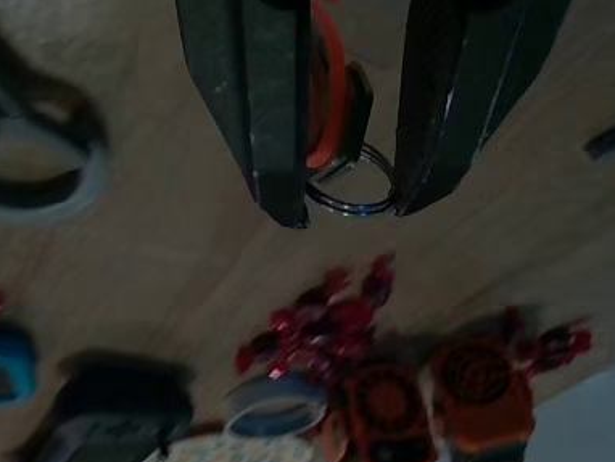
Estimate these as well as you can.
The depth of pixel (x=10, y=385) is 0.373 meters.
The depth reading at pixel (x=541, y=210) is 0.370 meters.
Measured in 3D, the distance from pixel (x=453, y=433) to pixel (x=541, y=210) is 0.175 meters.
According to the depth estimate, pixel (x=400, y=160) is 0.100 meters from the camera.
